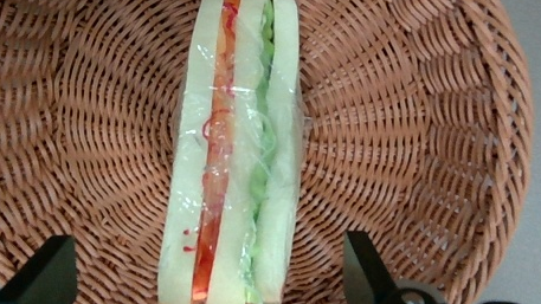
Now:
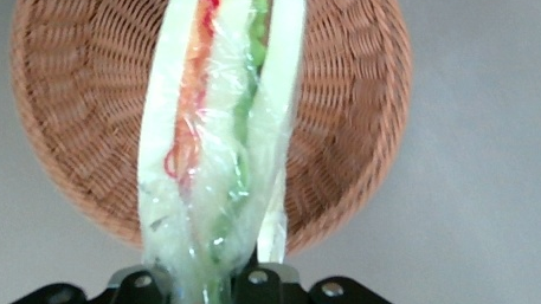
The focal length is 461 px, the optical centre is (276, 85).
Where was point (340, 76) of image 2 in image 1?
[411, 120]
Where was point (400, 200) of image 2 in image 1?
[496, 272]
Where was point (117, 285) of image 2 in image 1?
on the gripper
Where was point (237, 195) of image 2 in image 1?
moved
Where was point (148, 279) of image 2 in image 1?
on the gripper
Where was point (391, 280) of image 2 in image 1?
out of view
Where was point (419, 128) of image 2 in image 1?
hidden
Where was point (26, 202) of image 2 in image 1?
out of view
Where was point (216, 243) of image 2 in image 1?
moved
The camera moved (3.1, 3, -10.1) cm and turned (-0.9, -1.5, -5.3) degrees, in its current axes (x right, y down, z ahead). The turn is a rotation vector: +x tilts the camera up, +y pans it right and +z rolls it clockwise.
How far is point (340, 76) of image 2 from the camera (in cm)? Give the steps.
Same point in image 1: (411, 120)
Lens distortion: small
Without the rotation = (411, 120) rotated by (0.9, 1.5, 5.3) degrees = (420, 126)
Parallax in x = 420 - 340 = 80 px
Pixels from centre = 420 - 276 = 144 px
Depth = (focal length * move right - pixels from centre * move ahead) / parallax = (461 * 3.1 - 144 * (-10.1)) / 80 = (1429.1 - (-1454.4)) / 80 = 2883.5 / 80 = 36.0 cm
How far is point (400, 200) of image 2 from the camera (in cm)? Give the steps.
Same point in image 1: (496, 272)
Lens distortion: small
Without the rotation = (496, 272) rotated by (0.9, 1.5, 5.3) degrees = (491, 286)
Parallax in x = 491 - 400 = 91 px
Pixels from centre = 491 - 276 = 215 px
Depth = (focal length * move right - pixels from centre * move ahead) / parallax = (461 * 3.1 - 215 * (-10.1)) / 91 = (1429.1 - (-2171.5)) / 91 = 3600.6 / 91 = 39.6 cm
